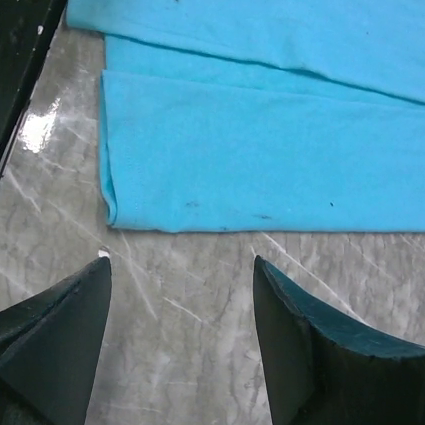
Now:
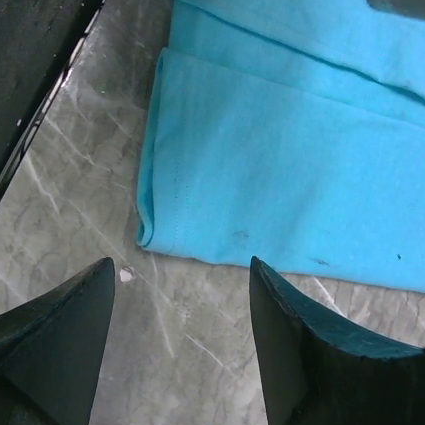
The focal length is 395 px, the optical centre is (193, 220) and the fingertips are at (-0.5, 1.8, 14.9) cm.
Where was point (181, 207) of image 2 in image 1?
[137, 188]
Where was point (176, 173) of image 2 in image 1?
[129, 162]
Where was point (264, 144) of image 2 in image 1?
[197, 130]
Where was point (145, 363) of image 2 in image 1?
[133, 327]
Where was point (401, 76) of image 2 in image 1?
[297, 60]
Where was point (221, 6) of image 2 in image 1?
[141, 32]
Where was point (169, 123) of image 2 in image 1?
[116, 125]
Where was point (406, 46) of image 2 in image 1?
[296, 37]
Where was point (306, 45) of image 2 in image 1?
[215, 50]
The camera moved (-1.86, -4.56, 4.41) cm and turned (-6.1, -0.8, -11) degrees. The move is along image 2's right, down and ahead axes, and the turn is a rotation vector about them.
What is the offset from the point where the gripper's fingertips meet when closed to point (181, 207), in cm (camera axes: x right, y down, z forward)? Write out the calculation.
Same point in image 1: (137, 188)
Lens distortion: small
Corrected for the turn = (137, 188) rotated by (6.1, 0.8, 11) degrees = (153, 136)
Parallax in y = 136 - 207 = -71 px
Pixels from centre = 136 - 220 = -84 px
Depth = (focal length * move down - pixels from centre * move ahead) / parallax = (395 * (-4.56) - (-84) * 4.41) / (-71) = (-1801.2 - (-370.44)) / (-71) = -1430.76 / (-71) = 20.2 cm
Right of the camera = (x - centre x) * depth / focal length = (181 - 193) * 20.2 / 395 = -0.6 cm
Down from the camera = (y - centre y) * depth / focal length = (207 - 220) * 20.2 / 395 = -0.7 cm
From the fingertips = (right, down, depth) - fingertips = (-0.6, -0.7, 20.2) - (-0.5, 1.8, 14.9) = (-0.1, -2.5, 5.3) cm
Would closing now pinch that exact spot? no
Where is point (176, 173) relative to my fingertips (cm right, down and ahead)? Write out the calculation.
Same point in image 1: (129, 162)
Lens distortion: small
Corrected for the turn = (129, 162) rotated by (6.1, 0.8, 11) degrees = (150, 108)
Parallax in y = 108 - 173 = -65 px
Pixels from centre = 108 - 220 = -112 px
Depth = (focal length * move down - pixels from centre * move ahead) / parallax = (395 * (-4.56) - (-112) * 4.41) / (-65) = (-1801.2 - (-493.92)) / (-65) = -1307.28 / (-65) = 20.1 cm
Right of the camera = (x - centre x) * depth / focal length = (176 - 193) * 20.1 / 395 = -0.9 cm
Down from the camera = (y - centre y) * depth / focal length = (173 - 220) * 20.1 / 395 = -2.4 cm
From the fingertips = (right, down, depth) - fingertips = (-0.9, -2.4, 20.1) - (-0.5, 1.8, 14.9) = (-0.4, -4.2, 5.2) cm
Would closing now pinch that exact spot? no
